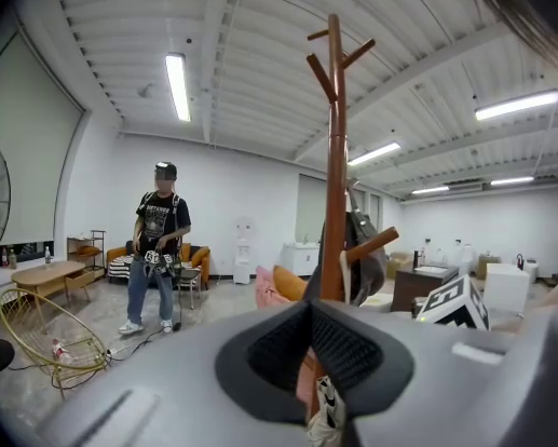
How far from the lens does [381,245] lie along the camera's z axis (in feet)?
0.621

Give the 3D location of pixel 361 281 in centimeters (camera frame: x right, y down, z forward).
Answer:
(13.8, 10.0, 24.7)

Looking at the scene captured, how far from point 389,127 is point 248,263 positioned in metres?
3.463

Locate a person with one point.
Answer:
[158, 246]

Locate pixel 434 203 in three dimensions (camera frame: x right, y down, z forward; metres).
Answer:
(4.621, -0.610, 3.562)

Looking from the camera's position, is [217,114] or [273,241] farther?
[273,241]

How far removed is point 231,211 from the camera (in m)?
3.240

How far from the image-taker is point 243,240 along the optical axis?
3130mm

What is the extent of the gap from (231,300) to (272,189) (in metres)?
2.336

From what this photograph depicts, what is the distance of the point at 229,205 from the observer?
3229mm

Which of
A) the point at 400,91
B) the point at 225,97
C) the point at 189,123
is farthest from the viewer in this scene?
the point at 189,123

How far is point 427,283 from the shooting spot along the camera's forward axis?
993 mm

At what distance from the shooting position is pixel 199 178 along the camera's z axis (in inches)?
120.35

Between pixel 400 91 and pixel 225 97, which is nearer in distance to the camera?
pixel 400 91

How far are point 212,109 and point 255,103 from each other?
730mm

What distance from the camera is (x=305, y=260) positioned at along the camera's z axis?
3.281m

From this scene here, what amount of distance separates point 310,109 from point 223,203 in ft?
7.506

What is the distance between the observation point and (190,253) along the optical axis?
8.943ft
